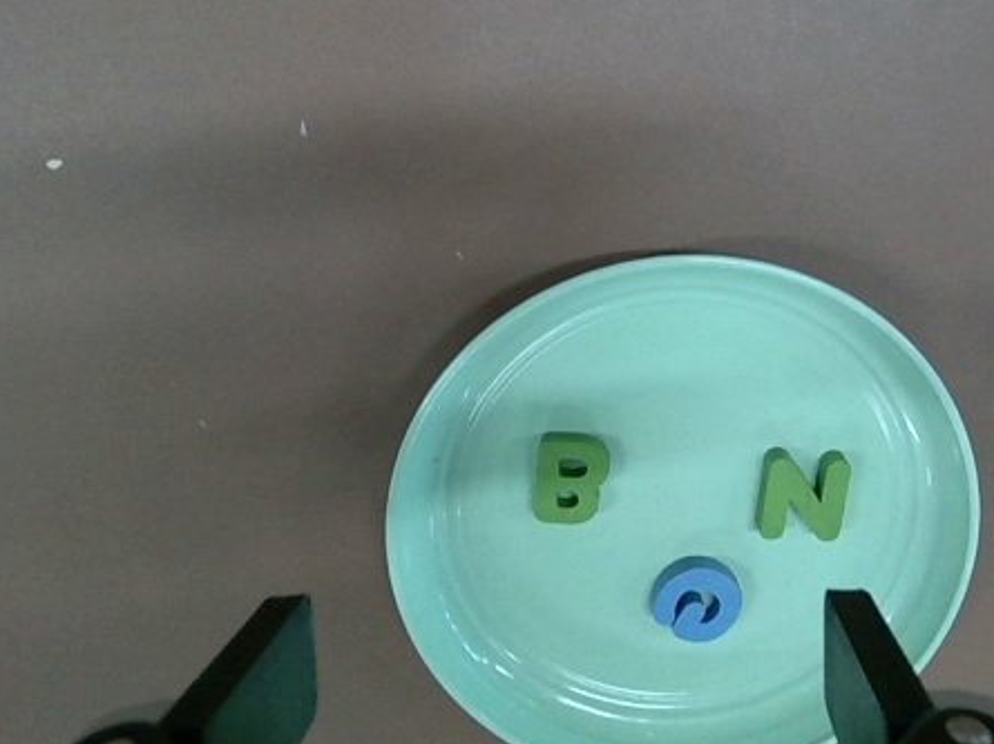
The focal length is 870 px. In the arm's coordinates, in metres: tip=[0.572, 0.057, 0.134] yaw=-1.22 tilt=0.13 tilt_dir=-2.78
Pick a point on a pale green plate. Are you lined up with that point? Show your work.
Pale green plate: at (666, 345)
Spot straight below the gripper: (588, 371)
Gap right in the image ~ 0.027 m
Gap up in the image ~ 0.009 m
Image right, in the arm's axes = (cos(yaw), sin(yaw)) = (cos(-1.22), sin(-1.22)) = (0.344, -0.939)
Image up, in the arm's axes = (-sin(yaw), cos(yaw)) = (0.939, 0.344)
Move = gap right * image right + gap up * image up = 0.027 * (0.344, -0.939) + 0.009 * (0.939, 0.344) = (0.018, -0.022) m
Goal = tip + move = (0.572, 0.057) + (0.018, -0.022) = (0.590, 0.035) m
Length of the move = sqrt(0.018**2 + (-0.022)**2) = 0.028 m
Lined up (within 0.02 m)? 0.028 >= 0.02, so no
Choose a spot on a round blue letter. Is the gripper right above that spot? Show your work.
Round blue letter: at (695, 602)
Spot straight below the gripper: (588, 371)
Gap right in the image ~ 0.037 m
Gap up in the image ~ -0.086 m
Image right, in the arm's axes = (cos(yaw), sin(yaw)) = (cos(-1.22), sin(-1.22)) = (0.344, -0.939)
Image up, in the arm's axes = (-sin(yaw), cos(yaw)) = (0.939, 0.344)
Move = gap right * image right + gap up * image up = 0.037 * (0.344, -0.939) + (-0.086) * (0.939, 0.344) = (-0.068, -0.064) m
Goal = tip + move = (0.572, 0.057) + (-0.068, -0.064) = (0.504, -0.007) m
Length of the move = sqrt((-0.068)**2 + (-0.064)**2) = 0.093 m
Lined up (within 0.02 m)? 0.093 >= 0.02, so no
